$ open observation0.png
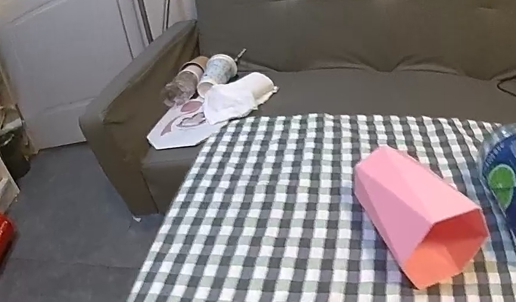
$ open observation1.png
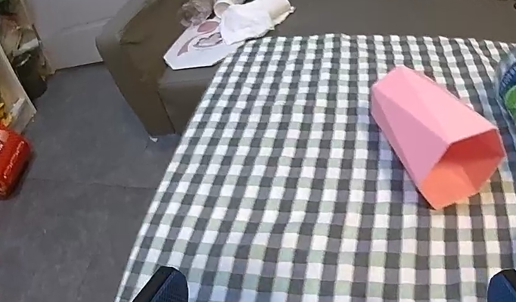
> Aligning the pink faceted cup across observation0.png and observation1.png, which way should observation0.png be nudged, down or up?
up
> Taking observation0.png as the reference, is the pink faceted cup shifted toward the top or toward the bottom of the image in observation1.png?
toward the top
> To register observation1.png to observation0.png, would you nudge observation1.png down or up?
down
